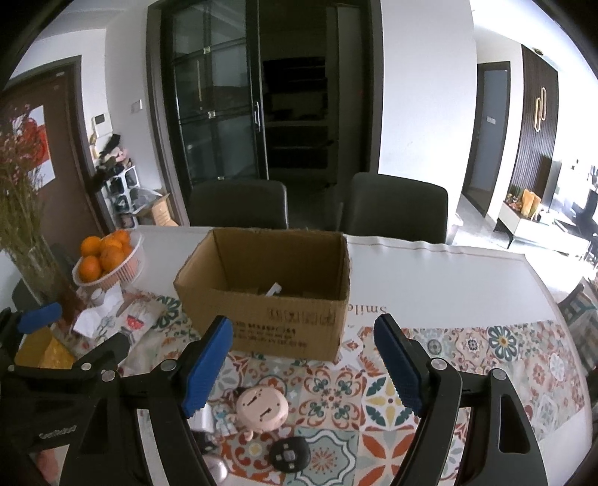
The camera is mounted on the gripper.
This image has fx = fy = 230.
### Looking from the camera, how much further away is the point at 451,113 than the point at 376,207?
Roughly 0.189 meters.

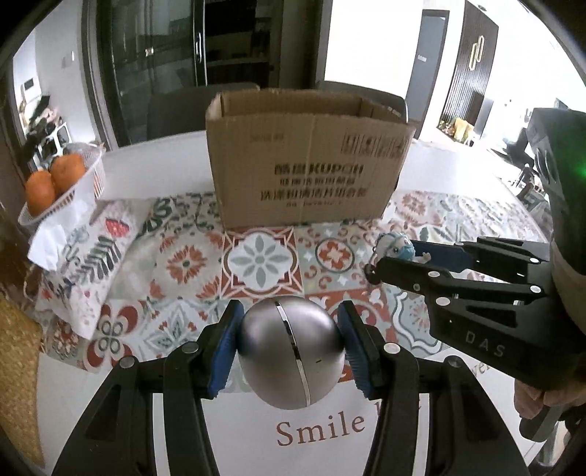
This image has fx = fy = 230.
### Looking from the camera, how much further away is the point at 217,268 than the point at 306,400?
Roughly 0.166 meters.

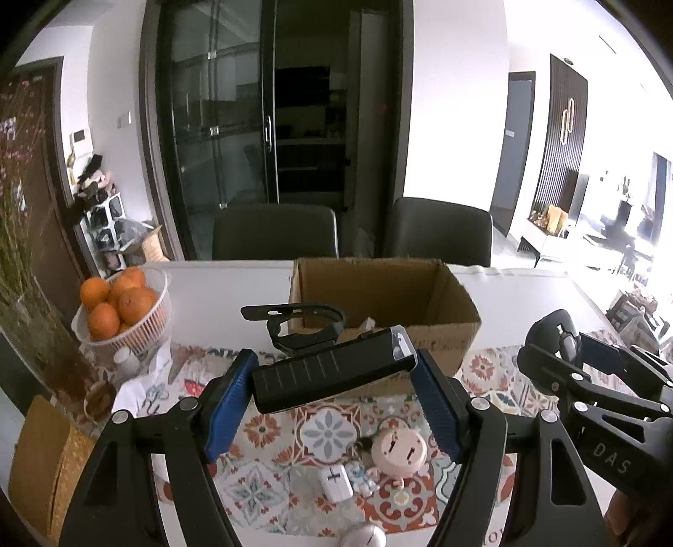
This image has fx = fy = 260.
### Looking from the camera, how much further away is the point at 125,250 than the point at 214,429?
Roughly 1.234 meters.

